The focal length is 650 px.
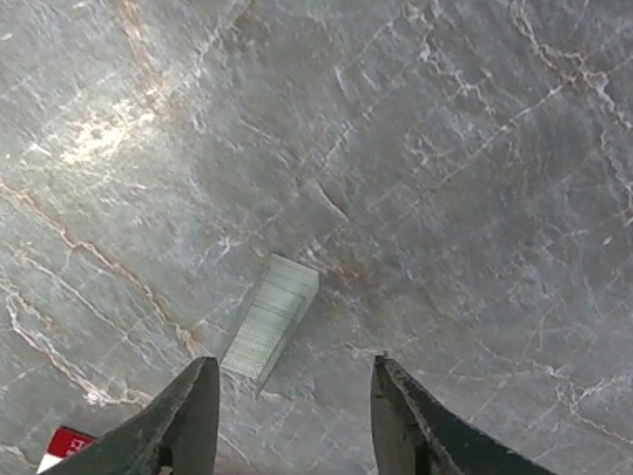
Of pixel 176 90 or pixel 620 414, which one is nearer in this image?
pixel 176 90

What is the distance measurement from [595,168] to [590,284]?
0.029 m

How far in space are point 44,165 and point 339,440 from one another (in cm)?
10.3

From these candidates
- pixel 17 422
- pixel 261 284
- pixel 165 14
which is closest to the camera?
pixel 165 14

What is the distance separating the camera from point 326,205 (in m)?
0.141

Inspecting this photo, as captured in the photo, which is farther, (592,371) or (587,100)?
(592,371)

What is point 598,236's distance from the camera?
14.5 centimetres

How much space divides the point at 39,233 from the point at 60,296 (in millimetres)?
17

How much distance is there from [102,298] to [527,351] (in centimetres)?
10.4

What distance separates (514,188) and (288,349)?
65 mm

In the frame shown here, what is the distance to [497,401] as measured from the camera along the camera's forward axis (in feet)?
0.553

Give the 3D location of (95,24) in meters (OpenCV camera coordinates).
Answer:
(-0.041, -0.039, 0.123)

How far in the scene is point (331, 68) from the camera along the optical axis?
0.419 ft

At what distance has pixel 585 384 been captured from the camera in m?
0.166

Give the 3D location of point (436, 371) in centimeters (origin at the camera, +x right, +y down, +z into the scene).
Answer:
(3.0, 3.4, 16.3)

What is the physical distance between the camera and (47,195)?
0.458 ft

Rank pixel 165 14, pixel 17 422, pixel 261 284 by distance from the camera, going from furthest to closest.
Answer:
pixel 17 422
pixel 261 284
pixel 165 14

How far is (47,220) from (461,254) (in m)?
0.092

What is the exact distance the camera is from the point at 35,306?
15.3 cm

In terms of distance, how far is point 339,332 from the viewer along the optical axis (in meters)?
0.157

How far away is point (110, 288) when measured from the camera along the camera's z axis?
5.94 inches

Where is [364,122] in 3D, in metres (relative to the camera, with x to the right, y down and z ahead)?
(0.010, -0.023, 0.133)
